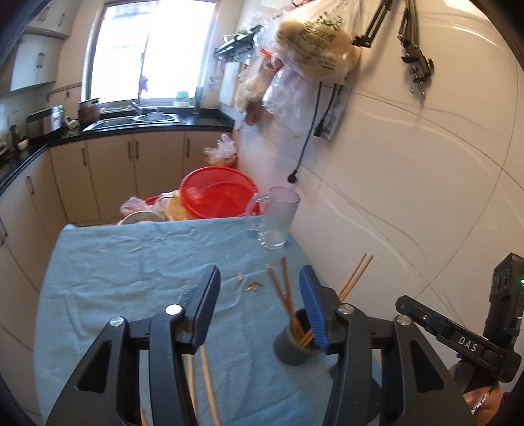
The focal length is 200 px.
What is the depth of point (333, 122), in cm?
52.5
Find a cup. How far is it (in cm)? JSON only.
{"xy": [281, 200], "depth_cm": 47.3}
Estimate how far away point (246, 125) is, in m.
1.12
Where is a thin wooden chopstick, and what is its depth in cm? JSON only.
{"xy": [206, 372], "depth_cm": 25.1}
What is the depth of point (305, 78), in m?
0.47
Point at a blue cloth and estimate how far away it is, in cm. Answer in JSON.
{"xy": [104, 272], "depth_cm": 33.8}
